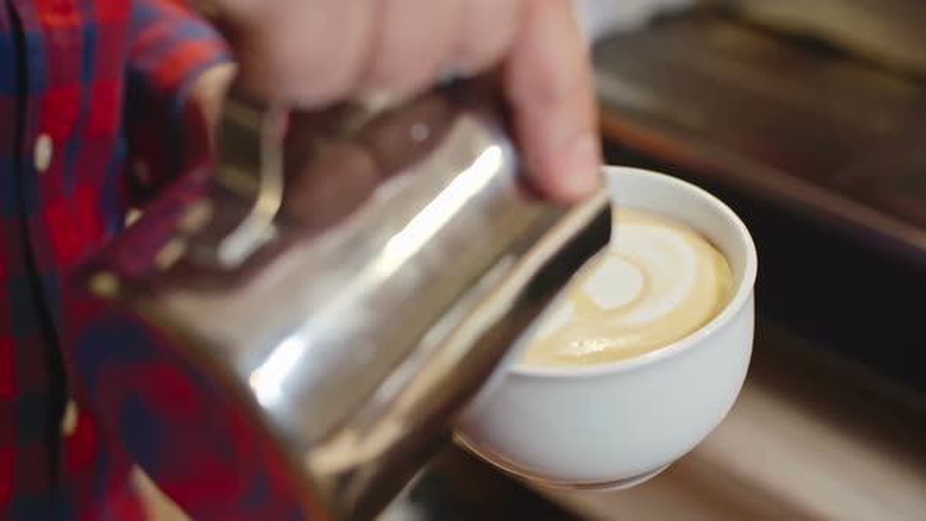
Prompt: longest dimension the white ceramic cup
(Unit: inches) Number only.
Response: 4.1

